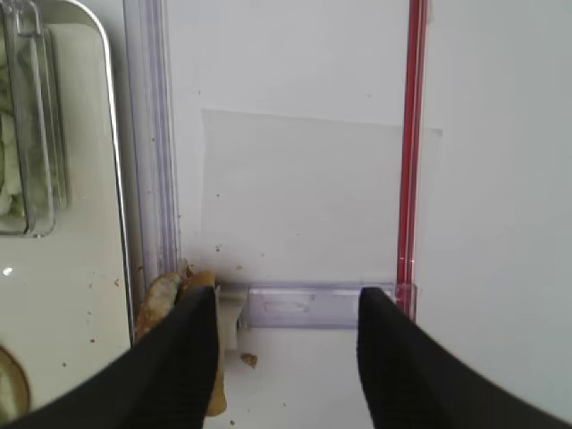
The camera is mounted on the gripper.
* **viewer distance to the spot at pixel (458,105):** 0.281 m
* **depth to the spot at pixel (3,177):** 0.274 m
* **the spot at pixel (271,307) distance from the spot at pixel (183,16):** 0.203 m
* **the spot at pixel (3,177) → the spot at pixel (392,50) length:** 0.256 m
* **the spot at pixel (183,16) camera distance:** 0.277 m
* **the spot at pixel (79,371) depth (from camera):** 0.328 m
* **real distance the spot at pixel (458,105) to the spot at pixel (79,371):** 0.328 m
